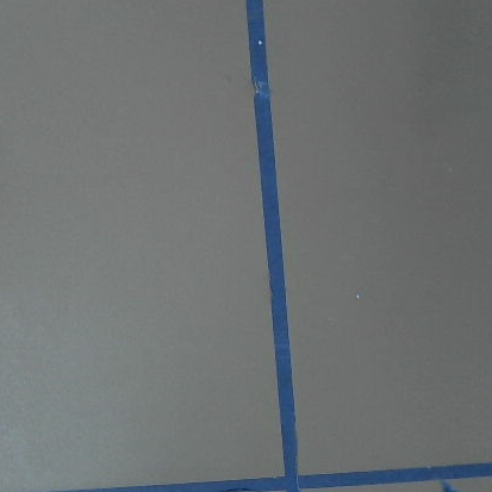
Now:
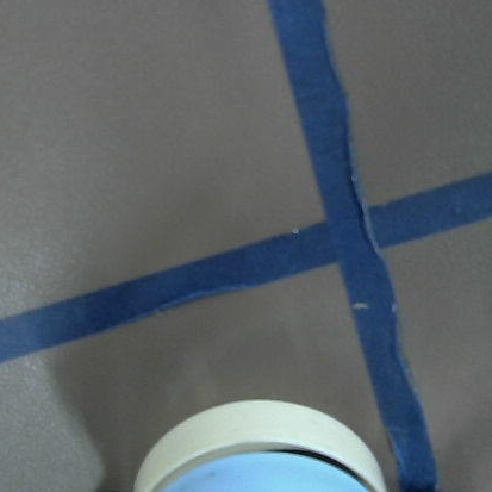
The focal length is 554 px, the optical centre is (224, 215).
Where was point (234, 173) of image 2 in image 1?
[258, 452]
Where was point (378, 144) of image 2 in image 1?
[305, 454]
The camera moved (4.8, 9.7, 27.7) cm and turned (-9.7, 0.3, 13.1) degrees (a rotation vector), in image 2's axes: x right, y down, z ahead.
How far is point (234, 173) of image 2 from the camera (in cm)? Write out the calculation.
Match in image 1: (258, 452)
Lens distortion: small
Corrected for the turn = (258, 452) rotated by (9.7, -0.3, -13.1) degrees = (293, 336)
Shift in y = 336 - 173 = 163 px
Pixels from centre = 336 - 215 = 121 px
Depth = (focal length * move down - pixels from centre * move ahead) / shift = (554 * 9.7 - 121 * 27.7) / 163 = (5373.8 - 3351.7) / 163 = 2022.1 / 163 = 12.4 cm
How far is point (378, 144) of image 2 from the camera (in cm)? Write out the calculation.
Match in image 1: (305, 454)
Lens distortion: small
Corrected for the turn = (305, 454) rotated by (9.7, -0.3, -13.1) degrees = (337, 328)
Shift in y = 328 - 144 = 184 px
Pixels from centre = 328 - 215 = 113 px
Depth = (focal length * move down - pixels from centre * move ahead) / shift = (554 * 9.7 - 113 * 27.7) / 184 = (5373.8 - 3130.1) / 184 = 2243.7 / 184 = 12.2 cm
